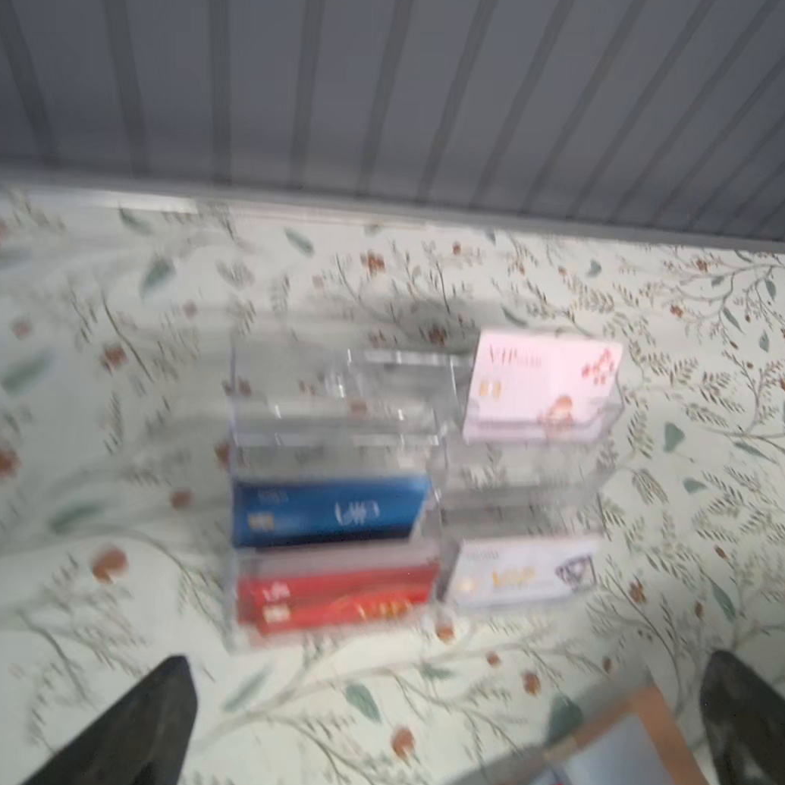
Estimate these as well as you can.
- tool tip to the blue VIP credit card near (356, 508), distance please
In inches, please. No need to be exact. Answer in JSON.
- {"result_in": 6}
